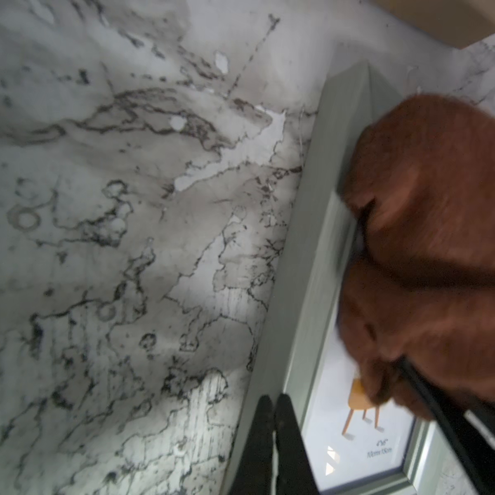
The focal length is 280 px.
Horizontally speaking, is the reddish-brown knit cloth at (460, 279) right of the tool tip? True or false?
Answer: True.
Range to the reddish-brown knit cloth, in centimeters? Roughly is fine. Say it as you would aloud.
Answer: Eight centimetres.
